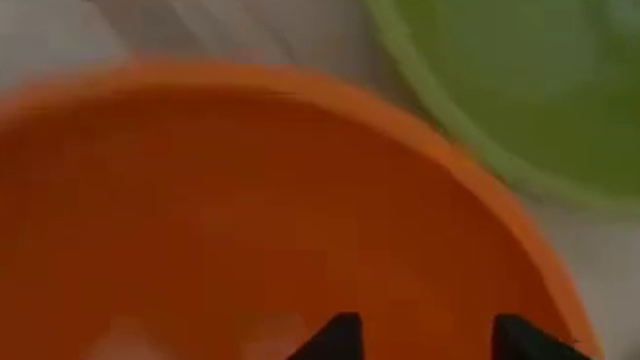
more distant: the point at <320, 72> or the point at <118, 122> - The point at <320, 72>.
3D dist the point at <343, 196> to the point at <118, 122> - 3 inches.
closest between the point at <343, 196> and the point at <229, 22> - The point at <343, 196>.
